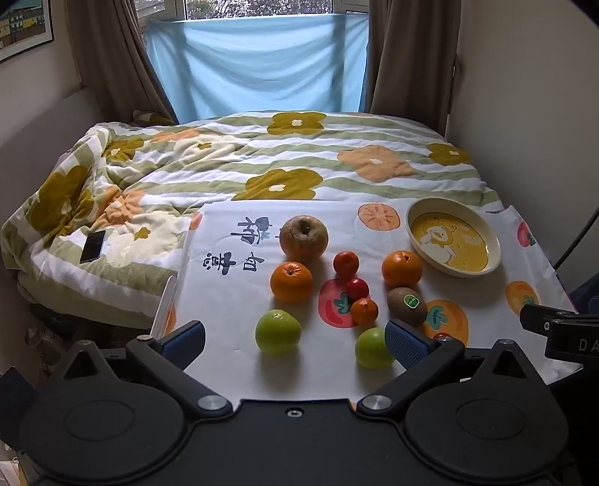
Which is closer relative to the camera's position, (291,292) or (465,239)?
(291,292)

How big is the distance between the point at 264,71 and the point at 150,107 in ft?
2.48

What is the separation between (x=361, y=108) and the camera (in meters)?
1.51

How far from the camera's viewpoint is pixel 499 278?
406 millimetres

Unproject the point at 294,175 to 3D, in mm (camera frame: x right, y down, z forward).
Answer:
(-1, -283, 915)

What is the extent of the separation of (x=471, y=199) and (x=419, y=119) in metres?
0.86

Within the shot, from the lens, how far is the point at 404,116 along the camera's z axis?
4.635 ft

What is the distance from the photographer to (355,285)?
1.247 feet

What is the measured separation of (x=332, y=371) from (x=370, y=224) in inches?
11.12

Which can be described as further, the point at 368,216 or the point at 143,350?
the point at 368,216

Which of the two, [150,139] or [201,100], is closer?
[150,139]

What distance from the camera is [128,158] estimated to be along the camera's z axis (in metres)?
1.01

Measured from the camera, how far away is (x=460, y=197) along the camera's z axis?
0.84 metres

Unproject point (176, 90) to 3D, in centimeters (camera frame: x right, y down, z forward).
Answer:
(-73.4, -105.5, 139.5)

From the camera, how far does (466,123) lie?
1.16 m

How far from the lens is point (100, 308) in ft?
2.15

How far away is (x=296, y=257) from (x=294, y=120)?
1061mm

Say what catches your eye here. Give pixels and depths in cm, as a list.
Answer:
- sticker [411,301]: 34.2 cm
- brownish apple [303,238]: 39.7 cm
- phone [92,246]: 72.4 cm
- white printed cloth [232,325]: 36.7 cm
- flowered quilt [261,157]: 104.6 cm
